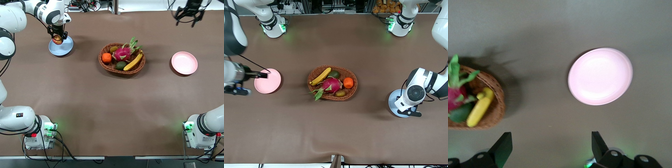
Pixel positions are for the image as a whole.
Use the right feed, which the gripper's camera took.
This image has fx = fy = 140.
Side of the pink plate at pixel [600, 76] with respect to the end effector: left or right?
Right, I think.
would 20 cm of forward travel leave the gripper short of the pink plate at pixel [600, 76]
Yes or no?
yes
